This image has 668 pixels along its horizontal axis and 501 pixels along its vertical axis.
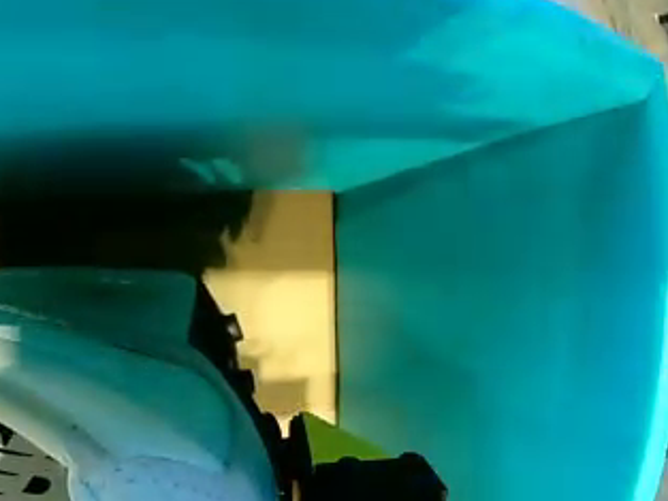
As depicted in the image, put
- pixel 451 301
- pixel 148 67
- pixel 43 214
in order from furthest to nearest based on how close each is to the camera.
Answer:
pixel 43 214
pixel 451 301
pixel 148 67

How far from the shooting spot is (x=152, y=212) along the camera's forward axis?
0.154 m

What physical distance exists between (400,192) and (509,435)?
0.077m

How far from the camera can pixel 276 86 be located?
64 mm

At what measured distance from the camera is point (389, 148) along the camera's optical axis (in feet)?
0.350

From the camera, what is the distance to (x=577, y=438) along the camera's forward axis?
0.247 ft

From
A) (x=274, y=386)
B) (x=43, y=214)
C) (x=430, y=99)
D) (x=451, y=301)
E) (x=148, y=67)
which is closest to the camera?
(x=148, y=67)

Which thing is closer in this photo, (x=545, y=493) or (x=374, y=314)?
(x=545, y=493)

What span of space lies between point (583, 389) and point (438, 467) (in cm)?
5.8

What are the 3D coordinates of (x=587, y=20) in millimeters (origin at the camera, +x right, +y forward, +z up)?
(35, 47, 29)

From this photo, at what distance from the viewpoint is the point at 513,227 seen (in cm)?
9.4

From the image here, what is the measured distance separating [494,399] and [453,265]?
3.6 cm

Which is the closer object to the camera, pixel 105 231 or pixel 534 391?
pixel 534 391

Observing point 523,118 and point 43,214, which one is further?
point 43,214

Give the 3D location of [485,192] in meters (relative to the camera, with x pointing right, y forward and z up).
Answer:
(0.036, 0.102, 0.013)

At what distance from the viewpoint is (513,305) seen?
3.74 inches

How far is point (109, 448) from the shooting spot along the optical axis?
60mm

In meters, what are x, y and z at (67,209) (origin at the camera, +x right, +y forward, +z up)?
(-0.095, 0.141, 0.014)

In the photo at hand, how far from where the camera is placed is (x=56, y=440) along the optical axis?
0.059m

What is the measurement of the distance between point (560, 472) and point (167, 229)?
0.474 ft

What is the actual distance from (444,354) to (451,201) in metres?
0.041

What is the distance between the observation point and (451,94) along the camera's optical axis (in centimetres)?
7.0

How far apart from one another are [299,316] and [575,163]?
0.123m
